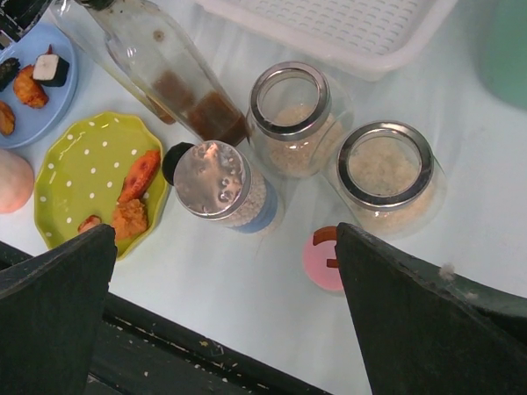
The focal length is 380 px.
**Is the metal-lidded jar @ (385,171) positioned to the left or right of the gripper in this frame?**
I'm going with right.

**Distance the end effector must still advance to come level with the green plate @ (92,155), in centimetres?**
The green plate @ (92,155) is 26.1 cm ahead.

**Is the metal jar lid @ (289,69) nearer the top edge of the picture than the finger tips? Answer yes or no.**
Yes.

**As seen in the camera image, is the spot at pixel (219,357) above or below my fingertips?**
The spot at pixel (219,357) appears below the fingertips in the camera image.

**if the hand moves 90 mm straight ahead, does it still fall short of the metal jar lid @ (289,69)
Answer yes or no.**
yes

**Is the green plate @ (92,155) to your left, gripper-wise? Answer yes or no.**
yes

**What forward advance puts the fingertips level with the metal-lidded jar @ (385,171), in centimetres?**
10.7 cm ahead.

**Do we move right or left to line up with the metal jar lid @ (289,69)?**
Right!

